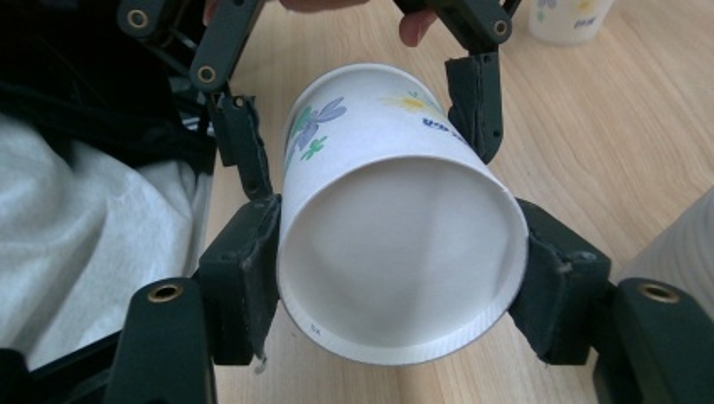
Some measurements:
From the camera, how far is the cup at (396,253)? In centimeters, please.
Roughly 7.7 cm.
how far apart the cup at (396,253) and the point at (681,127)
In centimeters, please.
About 26.1 cm apart.
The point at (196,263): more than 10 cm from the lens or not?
Yep
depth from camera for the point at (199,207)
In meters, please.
It's 0.276 m away.
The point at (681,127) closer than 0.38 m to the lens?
Yep
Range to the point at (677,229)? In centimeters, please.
About 12.9 cm.
